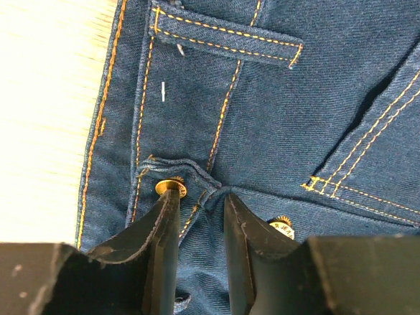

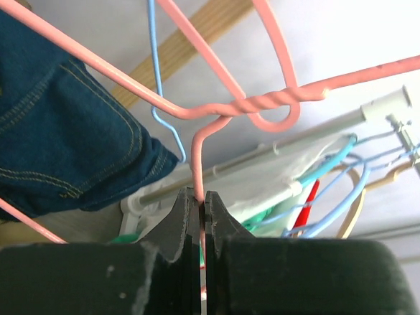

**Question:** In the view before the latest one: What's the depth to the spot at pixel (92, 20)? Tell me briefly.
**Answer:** Roughly 11.6cm from the viewpoint.

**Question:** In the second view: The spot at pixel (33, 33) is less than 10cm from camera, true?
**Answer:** no

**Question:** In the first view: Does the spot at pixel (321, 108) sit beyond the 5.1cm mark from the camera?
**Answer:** yes

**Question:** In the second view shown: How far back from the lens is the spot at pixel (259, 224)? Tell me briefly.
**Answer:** Close to 37.4cm.

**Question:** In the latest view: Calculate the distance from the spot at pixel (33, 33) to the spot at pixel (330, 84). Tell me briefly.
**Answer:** Close to 19.9cm.

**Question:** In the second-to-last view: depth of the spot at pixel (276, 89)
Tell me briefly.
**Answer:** Somewhere near 12.2cm.

